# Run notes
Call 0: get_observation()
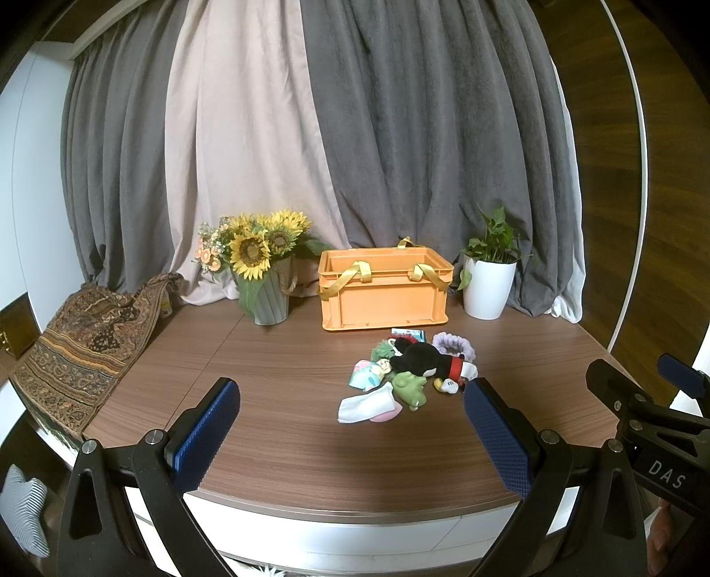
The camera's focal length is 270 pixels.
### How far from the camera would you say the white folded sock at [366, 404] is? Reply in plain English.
361 millimeters from the camera.

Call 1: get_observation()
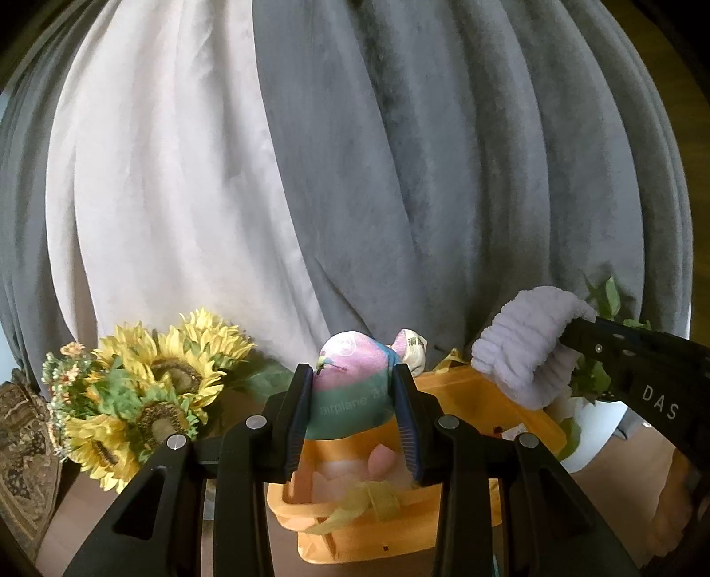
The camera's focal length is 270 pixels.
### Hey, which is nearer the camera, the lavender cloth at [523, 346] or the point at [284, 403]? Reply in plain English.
The point at [284, 403] is in front.

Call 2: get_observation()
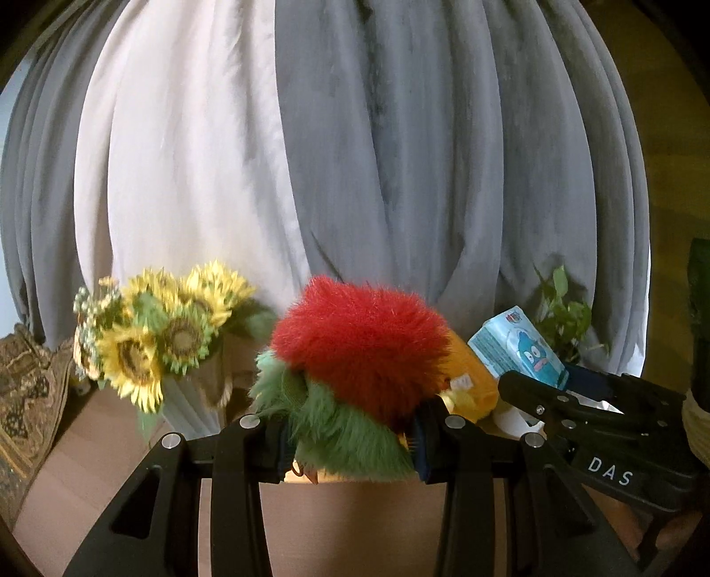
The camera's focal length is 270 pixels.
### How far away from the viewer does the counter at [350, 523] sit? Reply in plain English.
About 246 millimeters from the camera.

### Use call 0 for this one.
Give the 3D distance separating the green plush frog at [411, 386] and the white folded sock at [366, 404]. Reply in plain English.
They're about 72 millimeters apart.

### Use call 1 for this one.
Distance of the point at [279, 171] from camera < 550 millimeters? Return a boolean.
true

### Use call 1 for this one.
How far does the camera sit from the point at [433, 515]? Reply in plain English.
197 millimeters, roughly.

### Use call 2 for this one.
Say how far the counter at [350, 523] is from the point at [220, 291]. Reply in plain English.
Best guess: 329 millimeters.

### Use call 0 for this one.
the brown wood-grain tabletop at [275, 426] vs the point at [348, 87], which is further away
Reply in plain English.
Looks like the point at [348, 87].

